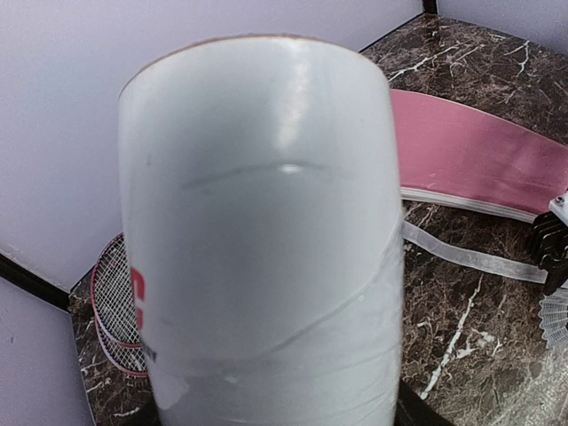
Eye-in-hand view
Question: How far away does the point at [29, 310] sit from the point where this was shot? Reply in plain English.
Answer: Looks like 44.2 centimeters.

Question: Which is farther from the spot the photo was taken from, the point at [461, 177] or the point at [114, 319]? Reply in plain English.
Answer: The point at [114, 319] is the farther one.

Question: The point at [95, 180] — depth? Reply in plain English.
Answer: I'd estimate 48.6 centimeters.

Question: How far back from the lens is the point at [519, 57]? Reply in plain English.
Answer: The point at [519, 57] sits about 41.9 centimeters away.

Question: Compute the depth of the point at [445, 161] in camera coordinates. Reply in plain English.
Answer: Roughly 35.6 centimeters from the viewpoint.

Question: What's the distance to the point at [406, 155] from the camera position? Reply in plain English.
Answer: 38.2 centimeters from the camera.

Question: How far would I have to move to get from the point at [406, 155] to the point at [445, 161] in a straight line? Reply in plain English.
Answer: Straight line: 5.5 centimeters.

